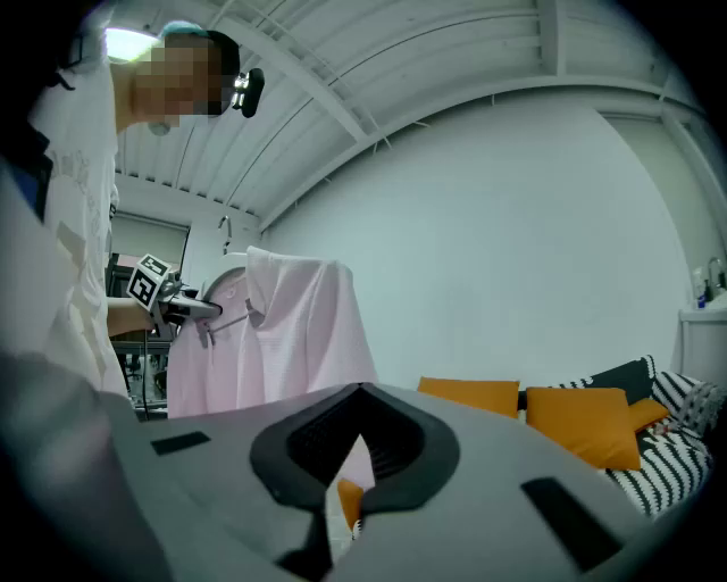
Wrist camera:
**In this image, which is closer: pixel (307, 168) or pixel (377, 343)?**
pixel (377, 343)

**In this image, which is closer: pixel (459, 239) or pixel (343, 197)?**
pixel (459, 239)

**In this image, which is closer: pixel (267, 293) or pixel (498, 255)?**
pixel (267, 293)

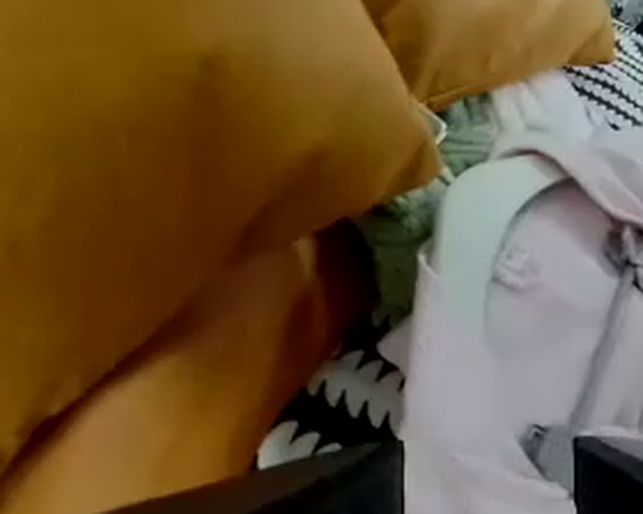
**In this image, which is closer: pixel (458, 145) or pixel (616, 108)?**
pixel (458, 145)

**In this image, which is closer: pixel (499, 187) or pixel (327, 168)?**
pixel (327, 168)

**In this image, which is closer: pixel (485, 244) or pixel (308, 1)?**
pixel (308, 1)

